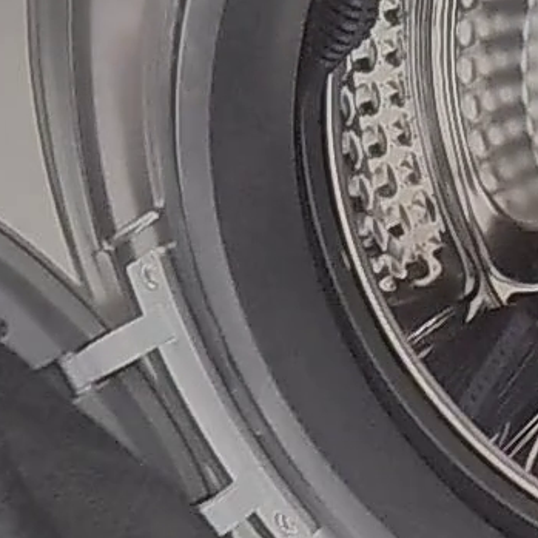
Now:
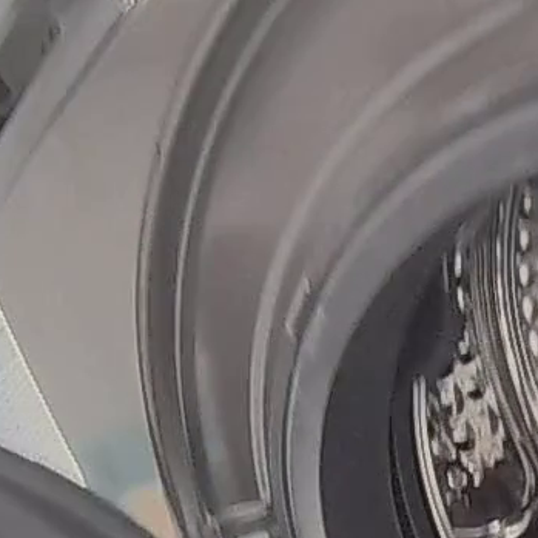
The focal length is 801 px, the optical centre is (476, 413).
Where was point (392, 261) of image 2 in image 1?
out of view
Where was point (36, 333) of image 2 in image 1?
out of view
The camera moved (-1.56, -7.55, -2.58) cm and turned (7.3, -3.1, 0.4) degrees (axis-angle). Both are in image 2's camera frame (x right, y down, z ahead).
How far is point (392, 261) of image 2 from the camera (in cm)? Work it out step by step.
Same point in image 1: out of view, so can't triangulate
Depth by eye ~ 22.4 cm
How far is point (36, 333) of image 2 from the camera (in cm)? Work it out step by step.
Same point in image 1: out of view, so can't triangulate
Depth by eye ~ 35.9 cm
